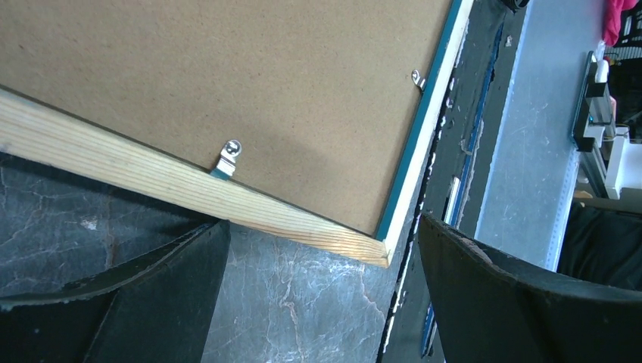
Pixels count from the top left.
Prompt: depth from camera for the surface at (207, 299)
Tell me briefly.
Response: Relative to the camera, the surface at (207, 299) sits at a depth of 4.8 inches.

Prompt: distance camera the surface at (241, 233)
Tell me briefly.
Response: From the viewpoint of this photo, the surface at (241, 233) is 6.3 inches away.

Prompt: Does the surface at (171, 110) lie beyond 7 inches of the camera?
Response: No

